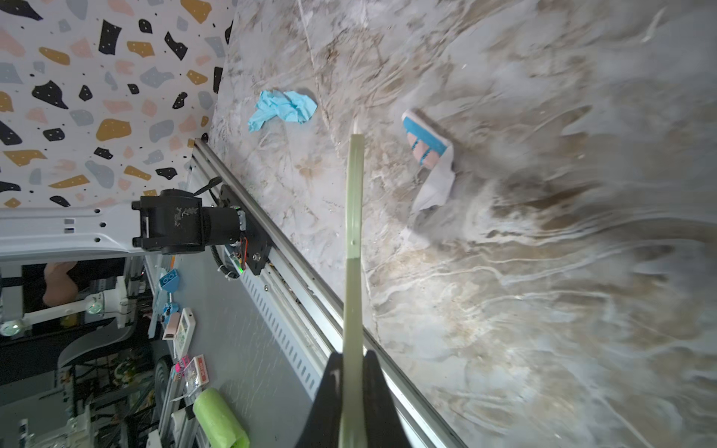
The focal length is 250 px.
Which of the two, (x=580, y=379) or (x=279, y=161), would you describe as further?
(x=279, y=161)

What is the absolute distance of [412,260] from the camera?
0.254 m

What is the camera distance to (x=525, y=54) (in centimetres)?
19.4

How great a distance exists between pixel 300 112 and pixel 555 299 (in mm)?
345

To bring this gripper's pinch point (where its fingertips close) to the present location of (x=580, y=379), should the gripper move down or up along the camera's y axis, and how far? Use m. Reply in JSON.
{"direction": "down", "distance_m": 0.051}

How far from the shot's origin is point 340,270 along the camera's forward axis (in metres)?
0.317

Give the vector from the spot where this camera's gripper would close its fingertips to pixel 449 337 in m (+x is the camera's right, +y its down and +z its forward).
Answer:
(0.089, 0.048, 0.135)

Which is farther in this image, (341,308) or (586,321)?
(341,308)

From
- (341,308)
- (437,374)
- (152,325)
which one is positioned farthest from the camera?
(152,325)

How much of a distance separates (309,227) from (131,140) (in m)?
0.510

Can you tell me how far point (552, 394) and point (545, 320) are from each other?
49 millimetres

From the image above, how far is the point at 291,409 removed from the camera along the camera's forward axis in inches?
14.67

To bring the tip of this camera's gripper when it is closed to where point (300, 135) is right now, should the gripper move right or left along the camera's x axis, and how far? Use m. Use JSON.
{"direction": "left", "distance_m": 0.076}

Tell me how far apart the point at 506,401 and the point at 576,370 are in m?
0.057

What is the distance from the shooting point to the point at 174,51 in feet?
1.751

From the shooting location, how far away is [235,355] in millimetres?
486

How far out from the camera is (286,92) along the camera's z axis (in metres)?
0.357

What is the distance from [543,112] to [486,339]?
172mm

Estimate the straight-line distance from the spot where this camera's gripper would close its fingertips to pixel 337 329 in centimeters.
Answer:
23.9

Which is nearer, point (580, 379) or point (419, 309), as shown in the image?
point (580, 379)

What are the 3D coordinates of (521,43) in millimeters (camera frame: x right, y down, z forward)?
(132, -131, 196)

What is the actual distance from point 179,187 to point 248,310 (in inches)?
16.63

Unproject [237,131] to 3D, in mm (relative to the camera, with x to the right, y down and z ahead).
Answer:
(-226, -167, 496)

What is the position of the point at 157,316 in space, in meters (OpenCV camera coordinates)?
(-0.593, 0.267, 0.764)

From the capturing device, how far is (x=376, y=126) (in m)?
0.283

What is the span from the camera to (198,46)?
1.814 ft

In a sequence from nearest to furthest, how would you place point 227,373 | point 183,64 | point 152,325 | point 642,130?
point 642,130
point 227,373
point 183,64
point 152,325
